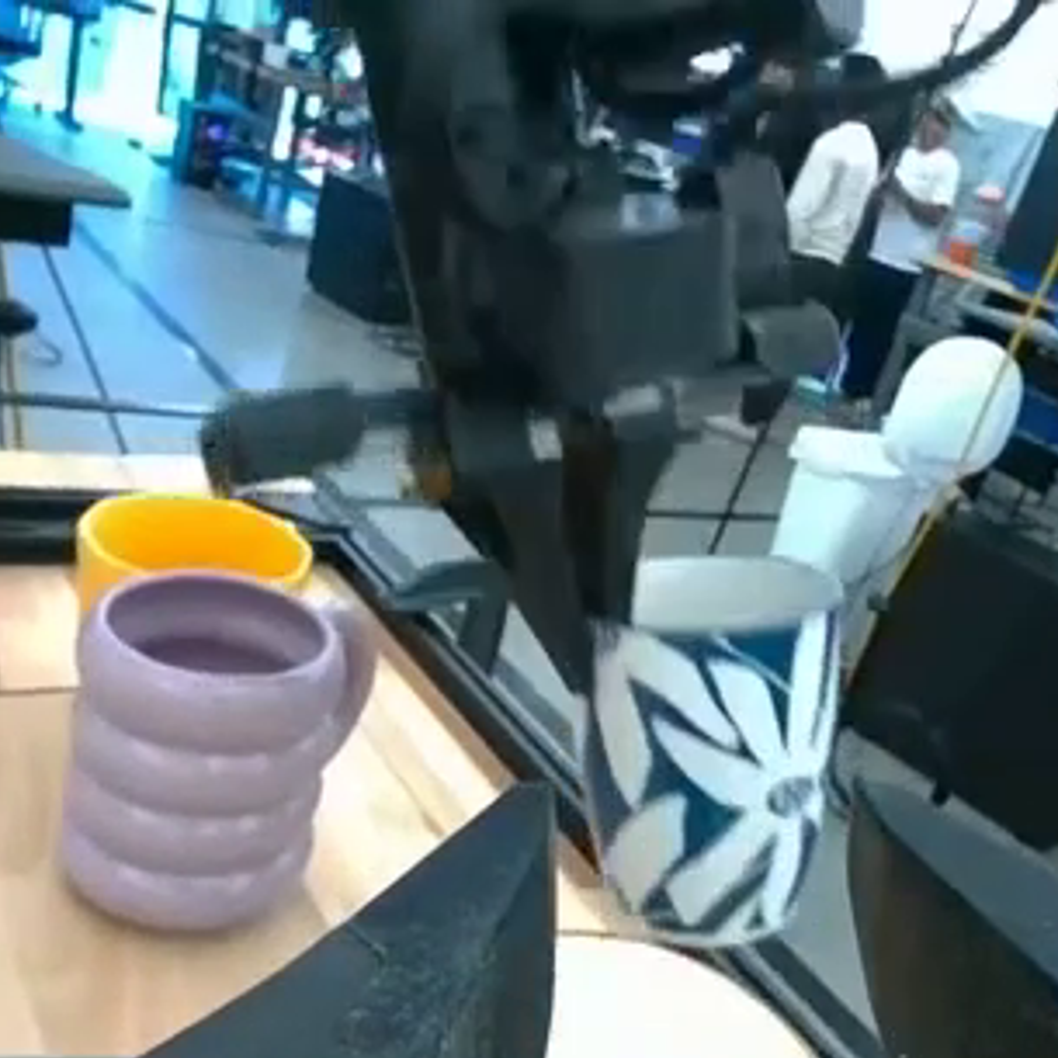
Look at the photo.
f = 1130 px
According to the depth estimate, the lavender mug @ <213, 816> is 15 inches from the camera.
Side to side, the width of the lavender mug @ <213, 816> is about 3 inches.
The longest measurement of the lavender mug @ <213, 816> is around 5 inches.
